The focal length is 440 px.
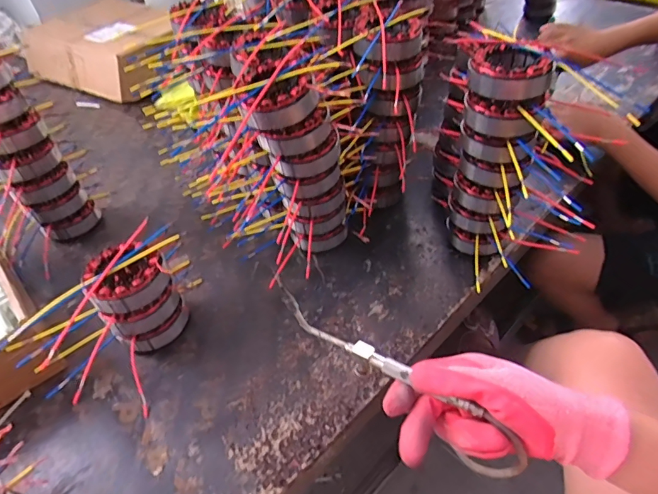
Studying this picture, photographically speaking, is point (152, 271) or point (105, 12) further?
point (105, 12)

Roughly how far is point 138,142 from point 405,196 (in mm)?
568

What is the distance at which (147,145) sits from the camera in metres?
0.906

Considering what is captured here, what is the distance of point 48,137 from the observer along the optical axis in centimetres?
65.4

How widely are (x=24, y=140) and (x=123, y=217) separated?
0.590ft

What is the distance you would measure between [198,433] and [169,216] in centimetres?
38.1

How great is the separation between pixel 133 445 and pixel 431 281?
399mm

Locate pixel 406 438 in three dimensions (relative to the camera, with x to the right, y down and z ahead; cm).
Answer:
(5.5, 13.3, 30.3)

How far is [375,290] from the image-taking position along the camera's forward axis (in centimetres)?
58.9

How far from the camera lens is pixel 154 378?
20.85 inches

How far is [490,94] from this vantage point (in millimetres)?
456

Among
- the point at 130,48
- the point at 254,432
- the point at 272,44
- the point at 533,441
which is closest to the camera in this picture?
the point at 533,441

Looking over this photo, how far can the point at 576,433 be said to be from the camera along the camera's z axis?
0.935 ft

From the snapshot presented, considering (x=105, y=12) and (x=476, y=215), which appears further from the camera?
(x=105, y=12)

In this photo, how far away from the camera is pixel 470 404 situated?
0.308 metres

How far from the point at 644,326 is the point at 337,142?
2.810 feet

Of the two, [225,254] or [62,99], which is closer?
[225,254]

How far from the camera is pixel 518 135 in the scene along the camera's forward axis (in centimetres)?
45.9

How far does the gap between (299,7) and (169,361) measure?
1.680ft

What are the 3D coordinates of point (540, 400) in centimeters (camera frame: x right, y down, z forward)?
(14.1, 10.2, 28.4)

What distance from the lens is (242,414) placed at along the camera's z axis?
489mm

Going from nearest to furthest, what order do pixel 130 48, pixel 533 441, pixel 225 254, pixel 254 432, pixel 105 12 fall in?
pixel 533 441
pixel 254 432
pixel 225 254
pixel 130 48
pixel 105 12

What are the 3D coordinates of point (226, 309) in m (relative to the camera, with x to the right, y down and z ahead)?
(-0.135, 0.083, 0.595)
